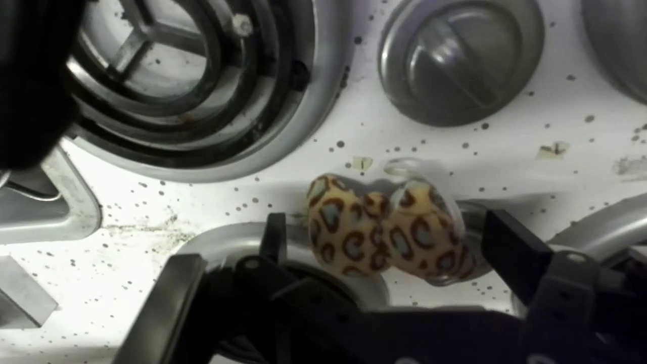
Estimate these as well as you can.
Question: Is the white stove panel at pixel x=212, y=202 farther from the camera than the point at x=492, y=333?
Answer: Yes

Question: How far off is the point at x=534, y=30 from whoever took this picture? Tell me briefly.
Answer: The point at x=534, y=30 sits about 11.4 centimetres away.

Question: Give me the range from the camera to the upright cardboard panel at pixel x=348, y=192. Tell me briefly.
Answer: I can't answer that: there isn't an upright cardboard panel in the photo.

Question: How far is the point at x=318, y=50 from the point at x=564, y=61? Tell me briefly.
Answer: ~8.2 centimetres

